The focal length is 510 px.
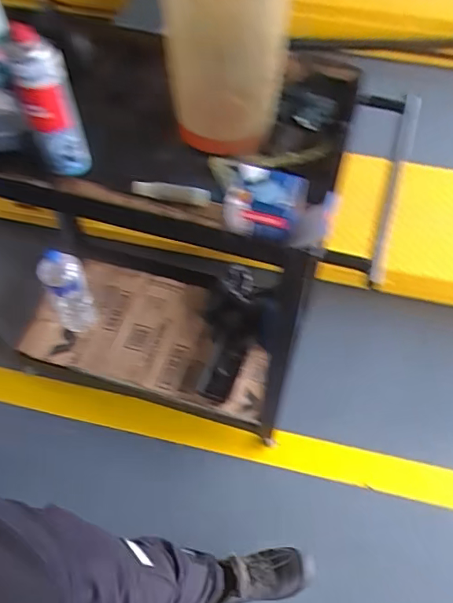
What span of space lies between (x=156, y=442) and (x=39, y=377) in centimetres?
44.1

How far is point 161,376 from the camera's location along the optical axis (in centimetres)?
146.3

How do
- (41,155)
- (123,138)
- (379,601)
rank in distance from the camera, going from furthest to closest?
1. (379,601)
2. (123,138)
3. (41,155)

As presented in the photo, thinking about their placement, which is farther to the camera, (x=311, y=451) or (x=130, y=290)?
(x=130, y=290)

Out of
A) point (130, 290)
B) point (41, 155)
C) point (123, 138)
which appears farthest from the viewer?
point (130, 290)

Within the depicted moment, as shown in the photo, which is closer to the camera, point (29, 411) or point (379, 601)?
point (379, 601)

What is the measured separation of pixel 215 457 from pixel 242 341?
338 mm

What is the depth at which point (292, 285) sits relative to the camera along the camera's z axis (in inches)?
55.76

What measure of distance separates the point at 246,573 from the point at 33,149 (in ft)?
3.093

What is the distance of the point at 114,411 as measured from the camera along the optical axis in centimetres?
149.3

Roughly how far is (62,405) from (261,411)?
0.610m

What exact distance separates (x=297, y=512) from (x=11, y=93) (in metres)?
1.168

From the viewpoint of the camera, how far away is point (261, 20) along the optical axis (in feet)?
2.335

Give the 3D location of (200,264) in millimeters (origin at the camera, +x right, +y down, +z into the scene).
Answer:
(-83, -116, 1626)

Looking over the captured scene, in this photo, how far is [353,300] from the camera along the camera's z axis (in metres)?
1.699

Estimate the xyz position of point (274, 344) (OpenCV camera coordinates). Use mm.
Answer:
(132, 120, 1413)

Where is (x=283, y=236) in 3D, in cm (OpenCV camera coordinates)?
(8.0, -9.1, 72.9)

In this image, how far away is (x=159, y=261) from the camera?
65.90 inches

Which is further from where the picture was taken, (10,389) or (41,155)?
(10,389)

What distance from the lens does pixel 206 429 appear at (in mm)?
1437

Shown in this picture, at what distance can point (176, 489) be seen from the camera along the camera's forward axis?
1.401m

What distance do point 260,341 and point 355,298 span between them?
0.429 meters

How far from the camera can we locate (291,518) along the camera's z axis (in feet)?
4.409
